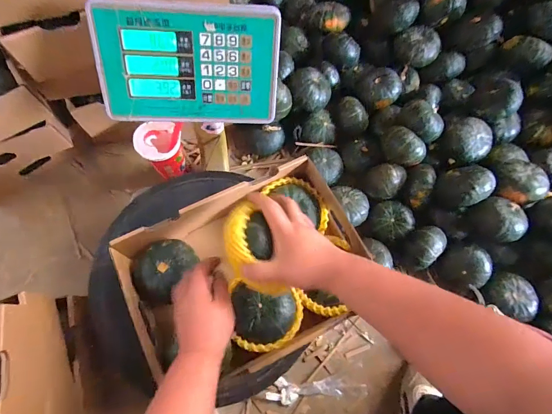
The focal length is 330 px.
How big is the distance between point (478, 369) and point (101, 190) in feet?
2.622

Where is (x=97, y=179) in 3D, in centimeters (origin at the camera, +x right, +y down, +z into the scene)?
(-42.5, -6.6, 77.6)

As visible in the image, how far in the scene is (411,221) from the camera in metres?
0.687

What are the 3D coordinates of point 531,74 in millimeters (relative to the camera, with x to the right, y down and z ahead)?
(577, -300, 760)

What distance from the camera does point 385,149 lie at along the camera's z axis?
0.699m

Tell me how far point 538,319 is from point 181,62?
769mm

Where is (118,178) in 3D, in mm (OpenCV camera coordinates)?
(-383, -71, 795)

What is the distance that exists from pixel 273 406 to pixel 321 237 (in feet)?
1.337

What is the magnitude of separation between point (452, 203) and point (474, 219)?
0.052 metres

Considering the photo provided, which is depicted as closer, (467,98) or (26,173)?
(26,173)

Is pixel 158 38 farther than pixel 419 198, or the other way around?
pixel 419 198

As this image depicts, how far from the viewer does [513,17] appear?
82.3cm

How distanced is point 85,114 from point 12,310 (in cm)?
38.9

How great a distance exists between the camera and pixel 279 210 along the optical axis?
1.313 ft

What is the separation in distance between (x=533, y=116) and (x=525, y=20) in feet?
0.754

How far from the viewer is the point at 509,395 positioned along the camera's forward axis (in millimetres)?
247

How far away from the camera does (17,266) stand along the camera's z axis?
0.723 meters

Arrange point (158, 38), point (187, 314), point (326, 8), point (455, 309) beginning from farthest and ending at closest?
point (326, 8) → point (158, 38) → point (187, 314) → point (455, 309)

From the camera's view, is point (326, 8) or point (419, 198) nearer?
point (419, 198)

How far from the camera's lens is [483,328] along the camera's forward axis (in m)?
0.280

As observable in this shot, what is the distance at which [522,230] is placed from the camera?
629mm

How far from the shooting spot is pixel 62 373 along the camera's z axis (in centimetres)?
50.9

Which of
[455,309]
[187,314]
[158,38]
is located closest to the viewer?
[455,309]
